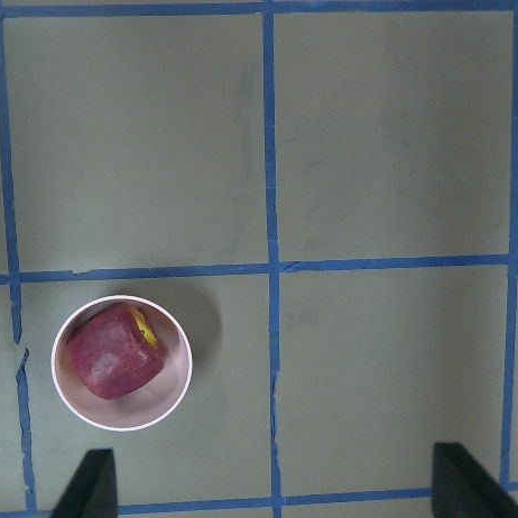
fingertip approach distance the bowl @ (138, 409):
12.1 inches
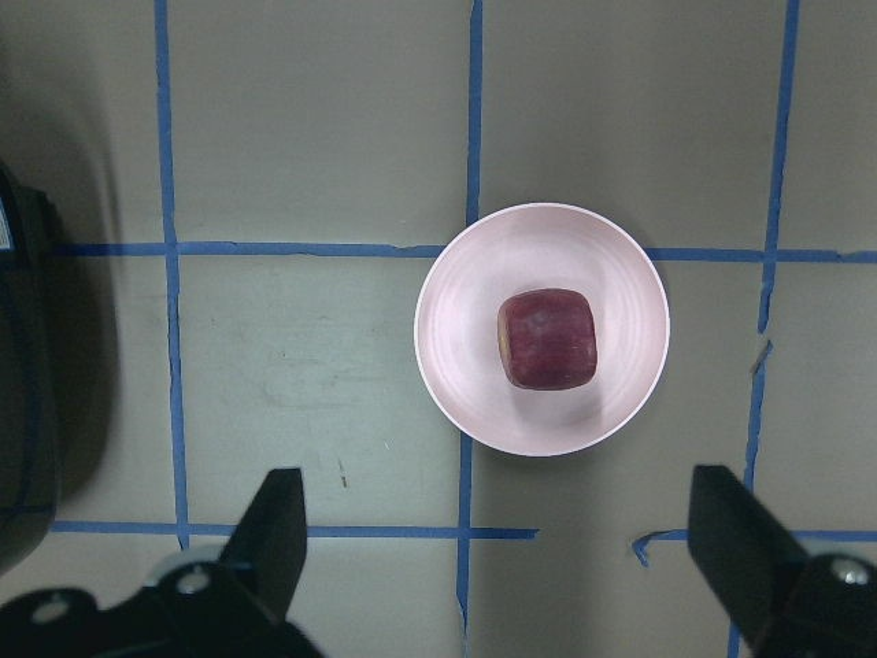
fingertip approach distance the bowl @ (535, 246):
14.0 inches
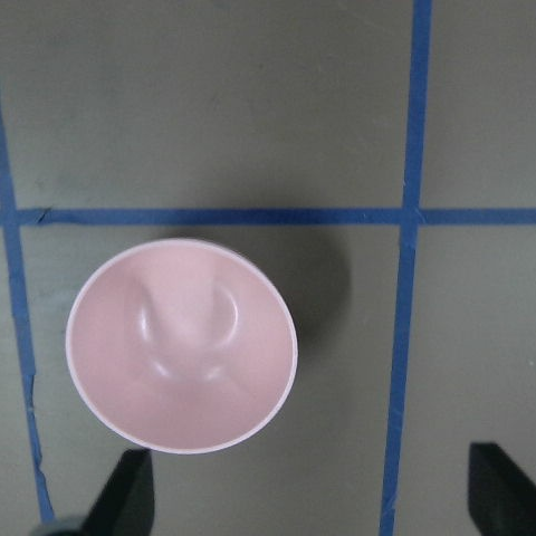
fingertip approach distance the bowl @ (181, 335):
6.3 inches
